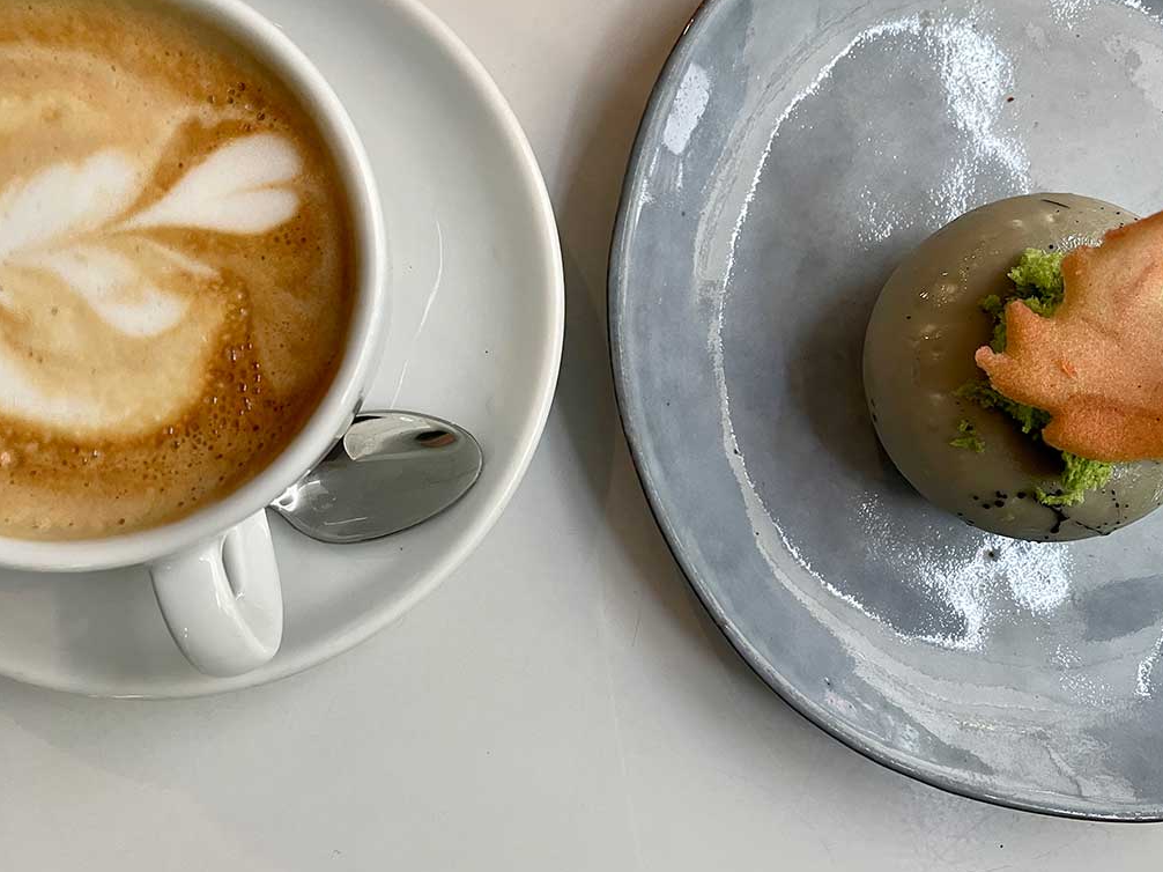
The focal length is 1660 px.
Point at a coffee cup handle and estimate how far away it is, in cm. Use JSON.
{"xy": [223, 599], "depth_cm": 30.1}
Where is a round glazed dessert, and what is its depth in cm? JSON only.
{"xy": [960, 399], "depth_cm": 33.3}
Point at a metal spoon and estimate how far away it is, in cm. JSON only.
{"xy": [383, 477], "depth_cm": 33.6}
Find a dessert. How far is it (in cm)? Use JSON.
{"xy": [1054, 366], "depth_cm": 31.3}
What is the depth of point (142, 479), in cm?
30.5
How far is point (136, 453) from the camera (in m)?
0.305
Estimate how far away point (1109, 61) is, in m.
0.374
